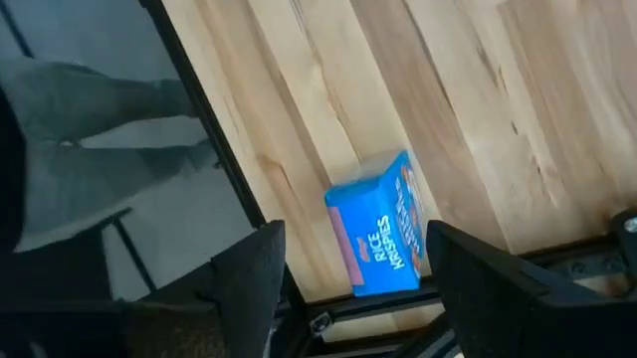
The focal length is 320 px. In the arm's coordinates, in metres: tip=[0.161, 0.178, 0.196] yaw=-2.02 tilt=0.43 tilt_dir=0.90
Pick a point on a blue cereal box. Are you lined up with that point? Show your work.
Blue cereal box: pixel (374, 208)
Where the gripper would land: (430, 144)
Offset right in the picture ≈ -0.013 m
Offset up in the picture ≈ -0.019 m
Picture right, in the arm's axes = (cos(yaw), sin(yaw)) = (cos(-2.02), sin(-2.02)) = (-0.434, -0.901)
Picture up, in the arm's axes = (-sin(yaw), cos(yaw)) = (0.901, -0.434)
Move = offset right × picture right + offset up × picture up = -0.013 × (-0.434, -0.901) + (-0.019) × (0.901, -0.434) = (-0.011, 0.020) m
Goal = tip + move = (0.161, 0.178) + (-0.011, 0.020) = (0.150, 0.198) m
Length of the move = √((-0.011)² + 0.020²) = 0.023 m
Lined up (within 0.02 m)? 0.023 ≥ 0.02, so no
